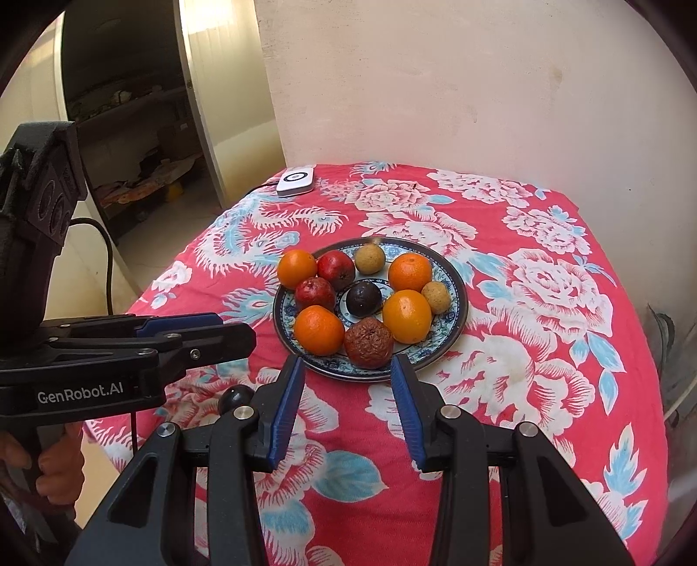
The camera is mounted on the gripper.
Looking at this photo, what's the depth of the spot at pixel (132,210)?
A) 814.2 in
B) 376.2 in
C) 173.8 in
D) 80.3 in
D
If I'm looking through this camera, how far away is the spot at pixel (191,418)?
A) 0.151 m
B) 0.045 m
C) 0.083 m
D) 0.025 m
A
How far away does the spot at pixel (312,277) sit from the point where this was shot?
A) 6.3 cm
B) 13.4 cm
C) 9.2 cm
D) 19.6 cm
D
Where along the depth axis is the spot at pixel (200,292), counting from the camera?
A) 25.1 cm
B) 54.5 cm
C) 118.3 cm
A
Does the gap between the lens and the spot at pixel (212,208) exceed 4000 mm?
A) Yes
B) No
B
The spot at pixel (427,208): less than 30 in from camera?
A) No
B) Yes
B
